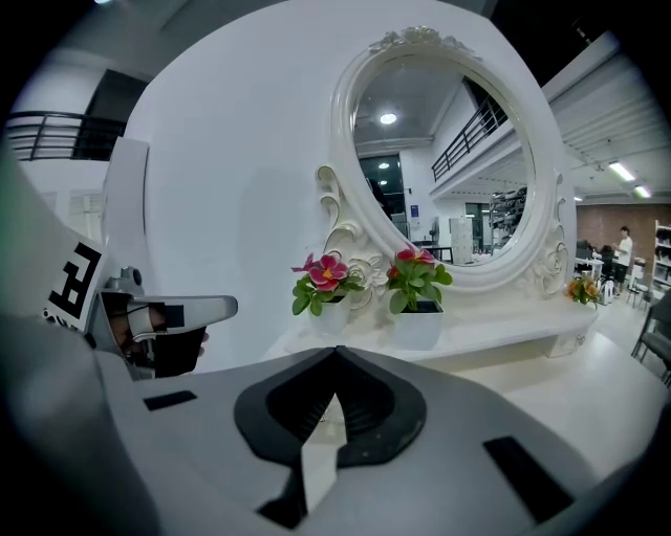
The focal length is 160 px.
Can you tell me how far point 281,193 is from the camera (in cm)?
36.0

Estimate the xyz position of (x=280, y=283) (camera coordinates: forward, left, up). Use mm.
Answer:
(409, 150, -42)

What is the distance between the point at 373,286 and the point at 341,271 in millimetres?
102

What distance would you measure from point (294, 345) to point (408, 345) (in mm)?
185

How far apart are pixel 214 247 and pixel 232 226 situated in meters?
0.11

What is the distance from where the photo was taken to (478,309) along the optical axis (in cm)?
26.3

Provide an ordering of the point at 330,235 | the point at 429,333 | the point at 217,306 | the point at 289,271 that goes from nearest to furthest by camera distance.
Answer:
1. the point at 217,306
2. the point at 429,333
3. the point at 330,235
4. the point at 289,271

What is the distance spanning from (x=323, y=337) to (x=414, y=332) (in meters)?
0.15

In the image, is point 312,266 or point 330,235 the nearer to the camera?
point 312,266

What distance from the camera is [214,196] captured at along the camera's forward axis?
0.41m

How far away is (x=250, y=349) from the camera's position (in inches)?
19.59

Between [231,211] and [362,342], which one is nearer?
[362,342]

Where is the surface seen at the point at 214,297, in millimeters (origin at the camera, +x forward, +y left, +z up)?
(128, 116, -29)

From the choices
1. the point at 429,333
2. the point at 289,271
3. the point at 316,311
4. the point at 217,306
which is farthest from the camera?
the point at 289,271

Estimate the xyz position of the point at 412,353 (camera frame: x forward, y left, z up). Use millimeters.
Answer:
(201, -110, -125)

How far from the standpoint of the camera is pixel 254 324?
1.519 feet

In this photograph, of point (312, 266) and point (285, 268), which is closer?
point (312, 266)

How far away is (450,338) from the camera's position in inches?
8.26

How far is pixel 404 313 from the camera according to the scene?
192 mm

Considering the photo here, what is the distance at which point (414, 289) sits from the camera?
0.19 metres

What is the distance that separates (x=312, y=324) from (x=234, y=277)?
12.91 inches

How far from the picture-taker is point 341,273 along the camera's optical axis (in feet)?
0.80

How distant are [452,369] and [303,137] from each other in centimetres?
60.3
